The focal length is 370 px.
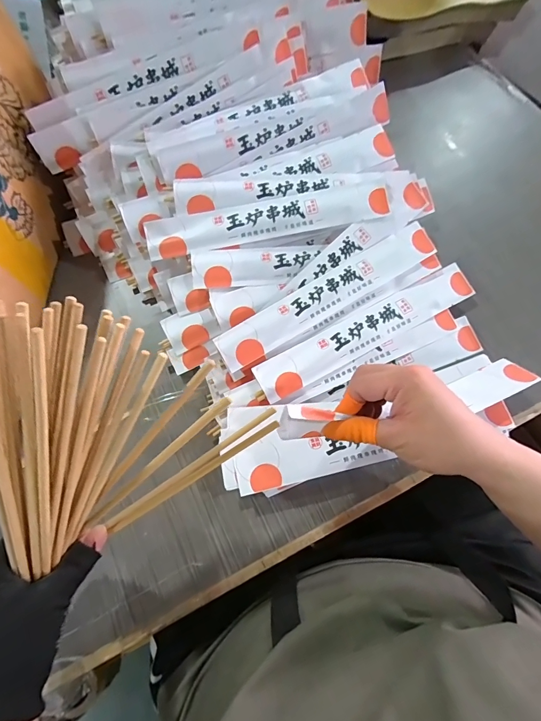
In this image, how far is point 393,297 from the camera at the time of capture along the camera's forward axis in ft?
1.421

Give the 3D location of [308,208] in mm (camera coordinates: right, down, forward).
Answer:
(44, -175, 426)

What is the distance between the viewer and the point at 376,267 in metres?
0.427

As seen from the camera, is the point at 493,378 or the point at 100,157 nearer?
the point at 493,378

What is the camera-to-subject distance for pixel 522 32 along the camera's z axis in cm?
74.5

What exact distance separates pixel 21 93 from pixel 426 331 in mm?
553

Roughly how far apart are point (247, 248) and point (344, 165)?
16.1 cm

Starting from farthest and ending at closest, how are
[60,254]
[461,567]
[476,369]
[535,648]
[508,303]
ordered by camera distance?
1. [60,254]
2. [508,303]
3. [476,369]
4. [461,567]
5. [535,648]

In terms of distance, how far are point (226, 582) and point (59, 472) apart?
0.665ft

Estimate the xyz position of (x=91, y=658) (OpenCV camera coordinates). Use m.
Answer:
(-0.161, 0.269, 0.335)

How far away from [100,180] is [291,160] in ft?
0.745

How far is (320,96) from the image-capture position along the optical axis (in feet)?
1.497

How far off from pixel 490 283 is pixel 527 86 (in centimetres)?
63.7

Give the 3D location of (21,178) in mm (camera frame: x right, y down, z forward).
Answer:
(-294, -215, 437)

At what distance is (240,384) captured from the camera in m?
0.409

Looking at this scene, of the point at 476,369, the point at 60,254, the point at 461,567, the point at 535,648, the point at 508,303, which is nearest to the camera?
the point at 535,648

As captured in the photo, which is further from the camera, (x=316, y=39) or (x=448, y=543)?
(x=316, y=39)

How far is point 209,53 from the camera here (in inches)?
16.82

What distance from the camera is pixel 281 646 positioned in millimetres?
269

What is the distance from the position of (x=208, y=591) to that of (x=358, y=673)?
0.535 feet

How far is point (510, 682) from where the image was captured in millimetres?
198

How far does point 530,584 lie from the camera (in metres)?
0.365

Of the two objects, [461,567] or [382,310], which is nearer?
[461,567]
